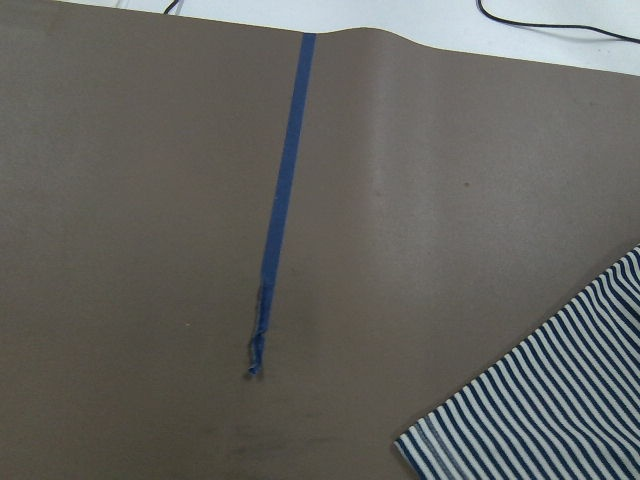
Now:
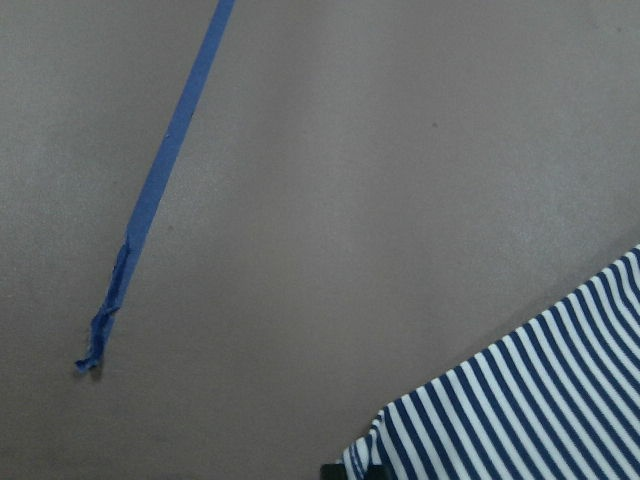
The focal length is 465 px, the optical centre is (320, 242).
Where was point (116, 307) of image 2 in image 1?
[264, 329]
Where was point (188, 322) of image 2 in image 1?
[316, 337]
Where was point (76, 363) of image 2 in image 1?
[249, 369]
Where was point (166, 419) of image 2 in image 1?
[312, 402]
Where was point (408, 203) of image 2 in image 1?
[453, 246]
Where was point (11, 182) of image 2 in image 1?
[167, 238]
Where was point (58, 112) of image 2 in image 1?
[189, 180]
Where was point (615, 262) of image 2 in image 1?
[591, 285]
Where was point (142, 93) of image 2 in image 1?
[250, 163]
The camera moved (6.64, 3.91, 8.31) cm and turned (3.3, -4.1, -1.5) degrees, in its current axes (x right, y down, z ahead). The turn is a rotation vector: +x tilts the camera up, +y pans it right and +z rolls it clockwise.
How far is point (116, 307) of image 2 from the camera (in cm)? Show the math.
Same point in image 1: (264, 329)
Lens distortion: small
Without the rotation = (264, 329) rotated by (-3.3, 4.1, 1.5) degrees = (294, 355)
Shift in x = 294 - 116 = 178 px
Pixels from centre = 294 - 320 = -26 px
Depth = (focal length · move right - pixels from centre · move ahead) / shift = (465 · 6.64 - (-26) · 8.31) / 178 = (3087.6 - (-216.06)) / 178 = 3303.66 / 178 = 18.6 cm
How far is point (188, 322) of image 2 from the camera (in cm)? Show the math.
Same point in image 1: (316, 337)
Lens distortion: small
Without the rotation = (316, 337) rotated by (-3.3, 4.1, 1.5) degrees = (347, 366)
Shift in x = 347 - 188 = 159 px
Pixels from centre = 347 - 320 = 27 px
Depth = (focal length · move right - pixels from centre · move ahead) / shift = (465 · 6.64 - 27 · 8.31) / 159 = (3087.6 - 224.37) / 159 = 2863.23 / 159 = 18.0 cm
